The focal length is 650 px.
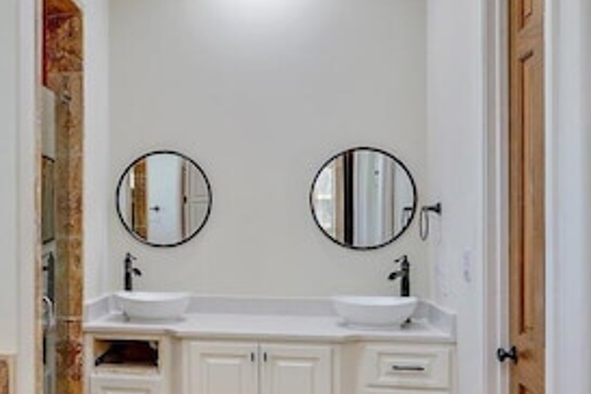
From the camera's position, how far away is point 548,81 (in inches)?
78.6

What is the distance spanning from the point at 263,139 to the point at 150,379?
1.47 meters

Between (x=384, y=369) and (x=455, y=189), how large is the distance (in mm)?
862

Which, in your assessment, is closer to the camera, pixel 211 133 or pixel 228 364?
pixel 228 364

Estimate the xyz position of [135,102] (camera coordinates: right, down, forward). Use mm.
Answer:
(-936, -545, 3677)

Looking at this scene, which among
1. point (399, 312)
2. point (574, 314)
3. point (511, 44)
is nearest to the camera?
point (574, 314)

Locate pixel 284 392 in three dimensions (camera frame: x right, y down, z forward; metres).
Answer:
(-0.07, 0.91, 3.02)

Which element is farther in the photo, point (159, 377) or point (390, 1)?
point (390, 1)

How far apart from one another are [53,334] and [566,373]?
2.18m

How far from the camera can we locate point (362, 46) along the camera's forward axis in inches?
147

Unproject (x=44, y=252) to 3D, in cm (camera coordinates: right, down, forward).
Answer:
(-119, 26, 290)

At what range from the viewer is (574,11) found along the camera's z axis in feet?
6.17

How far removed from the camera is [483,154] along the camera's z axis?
2.65 m

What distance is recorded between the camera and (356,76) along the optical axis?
147 inches

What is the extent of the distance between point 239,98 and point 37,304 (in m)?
1.79

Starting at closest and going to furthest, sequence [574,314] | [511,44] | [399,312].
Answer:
[574,314] < [511,44] < [399,312]

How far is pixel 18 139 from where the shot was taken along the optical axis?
2270mm

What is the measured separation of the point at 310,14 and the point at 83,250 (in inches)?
70.8

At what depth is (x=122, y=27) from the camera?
145 inches

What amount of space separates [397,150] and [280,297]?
1015 mm

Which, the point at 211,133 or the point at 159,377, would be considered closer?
the point at 159,377

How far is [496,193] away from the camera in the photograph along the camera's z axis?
262cm

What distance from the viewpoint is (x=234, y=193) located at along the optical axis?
367 cm
